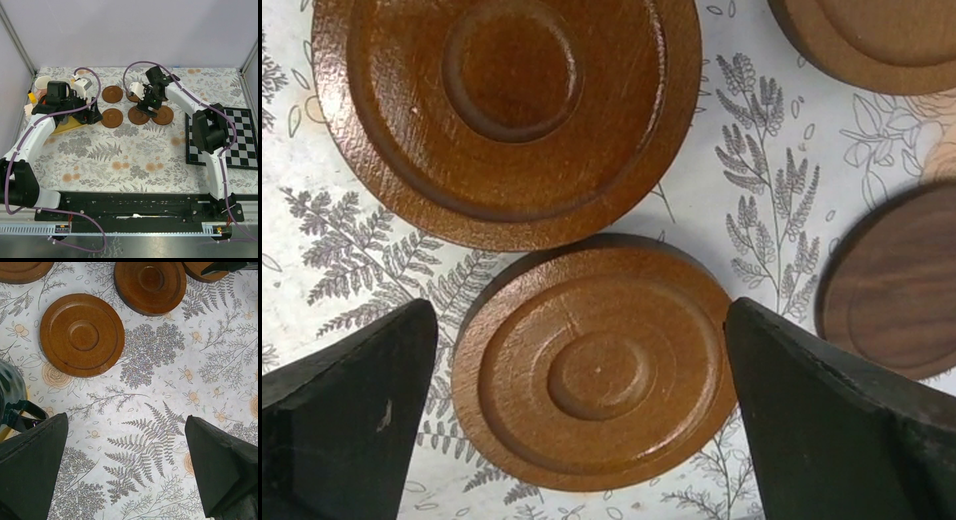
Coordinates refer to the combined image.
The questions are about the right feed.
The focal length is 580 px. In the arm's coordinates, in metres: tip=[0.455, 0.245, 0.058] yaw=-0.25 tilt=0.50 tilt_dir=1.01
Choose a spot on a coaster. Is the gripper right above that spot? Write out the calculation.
Coaster: at (595, 370)
Spot straight below the gripper: (560, 248)
Gap right in the image ~ 0.011 m
Gap up in the image ~ -0.053 m
Image right, in the arm's axes = (cos(yaw), sin(yaw)) = (cos(-0.25), sin(-0.25)) = (0.969, -0.247)
Image up, in the arm's axes = (-sin(yaw), cos(yaw)) = (0.247, 0.969)
Move = gap right * image right + gap up * image up = 0.011 * (0.969, -0.247) + (-0.053) * (0.247, 0.969) = (-0.002, -0.054) m
Target = tip + move = (0.455, 0.245) + (-0.002, -0.054) = (0.453, 0.191) m
Length of the move = sqrt((-0.002)**2 + (-0.054)**2) = 0.054 m
Lined up (within 0.02 m)? 0.054 >= 0.02, so no
